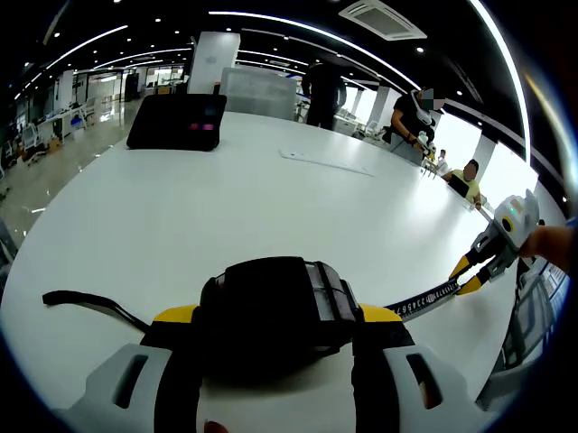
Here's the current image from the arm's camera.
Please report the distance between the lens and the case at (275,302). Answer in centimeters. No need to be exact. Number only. 7
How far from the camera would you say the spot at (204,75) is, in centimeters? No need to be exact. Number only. 347
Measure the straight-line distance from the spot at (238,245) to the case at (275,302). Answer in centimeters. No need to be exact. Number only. 14
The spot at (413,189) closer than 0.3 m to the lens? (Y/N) N
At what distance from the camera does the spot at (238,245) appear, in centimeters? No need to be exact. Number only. 20
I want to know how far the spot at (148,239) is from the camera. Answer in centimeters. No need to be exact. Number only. 18
